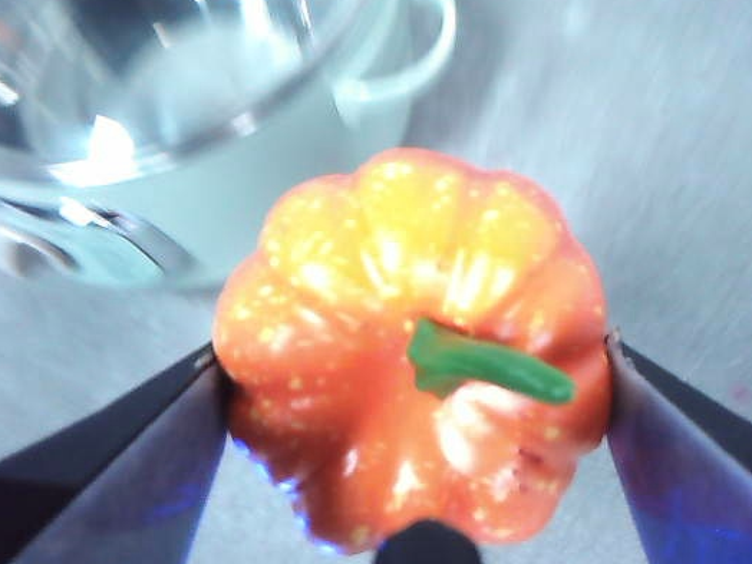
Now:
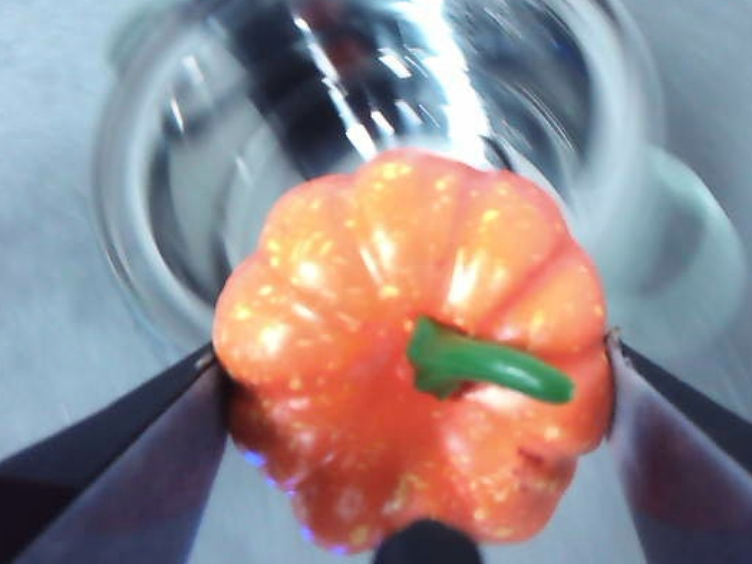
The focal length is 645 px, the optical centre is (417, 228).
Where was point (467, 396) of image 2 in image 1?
moved
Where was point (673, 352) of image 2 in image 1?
hidden
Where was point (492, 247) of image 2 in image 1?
moved
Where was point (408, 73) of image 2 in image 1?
out of view
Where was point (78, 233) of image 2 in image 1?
out of view
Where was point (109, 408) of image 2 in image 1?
on the gripper
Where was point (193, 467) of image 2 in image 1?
on the gripper
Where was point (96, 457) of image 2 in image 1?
on the gripper
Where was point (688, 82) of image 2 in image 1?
out of view
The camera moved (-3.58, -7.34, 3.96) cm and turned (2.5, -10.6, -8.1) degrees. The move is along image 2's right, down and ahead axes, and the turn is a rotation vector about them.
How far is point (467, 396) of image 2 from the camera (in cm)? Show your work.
In image 1: it moved, so can't triangulate
Estimated depth ≈ 10.2 cm
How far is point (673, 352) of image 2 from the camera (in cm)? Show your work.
In image 1: hidden, so can't triangulate
Estimated depth ≈ 34.0 cm
